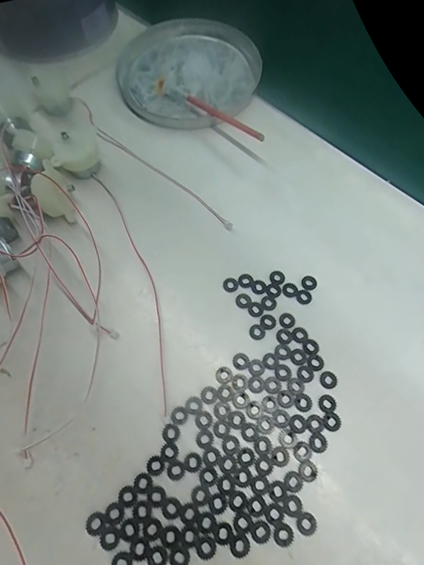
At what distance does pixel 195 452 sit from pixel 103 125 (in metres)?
0.302

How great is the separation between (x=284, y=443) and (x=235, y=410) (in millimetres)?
34

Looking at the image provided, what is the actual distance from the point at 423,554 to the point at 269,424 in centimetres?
10.0

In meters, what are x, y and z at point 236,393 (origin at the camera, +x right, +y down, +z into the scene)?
(0.015, 0.069, 0.214)

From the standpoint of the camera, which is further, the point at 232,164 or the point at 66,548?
the point at 232,164

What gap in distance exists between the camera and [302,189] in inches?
11.09

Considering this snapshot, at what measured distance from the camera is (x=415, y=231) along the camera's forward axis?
26.1 centimetres

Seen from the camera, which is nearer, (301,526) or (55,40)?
(301,526)

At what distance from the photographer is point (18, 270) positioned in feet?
0.789

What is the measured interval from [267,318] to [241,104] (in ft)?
0.664

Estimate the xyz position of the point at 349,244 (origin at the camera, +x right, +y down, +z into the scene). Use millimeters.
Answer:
(104, -29, 260)

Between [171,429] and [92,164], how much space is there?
0.665 ft

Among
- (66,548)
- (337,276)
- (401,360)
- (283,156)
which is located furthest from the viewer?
(283,156)

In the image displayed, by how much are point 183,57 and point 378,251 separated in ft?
0.883

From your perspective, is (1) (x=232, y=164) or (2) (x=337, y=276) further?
(1) (x=232, y=164)

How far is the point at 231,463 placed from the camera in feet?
0.651

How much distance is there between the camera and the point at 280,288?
0.242 metres

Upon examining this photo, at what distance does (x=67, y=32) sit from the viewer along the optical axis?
317 mm

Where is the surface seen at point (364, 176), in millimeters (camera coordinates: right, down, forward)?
(124, -86, 280)

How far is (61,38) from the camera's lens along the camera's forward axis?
311 mm

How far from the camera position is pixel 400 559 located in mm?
181

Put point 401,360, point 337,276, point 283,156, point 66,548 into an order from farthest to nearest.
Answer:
point 283,156, point 337,276, point 401,360, point 66,548

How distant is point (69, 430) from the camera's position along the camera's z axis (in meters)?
0.204
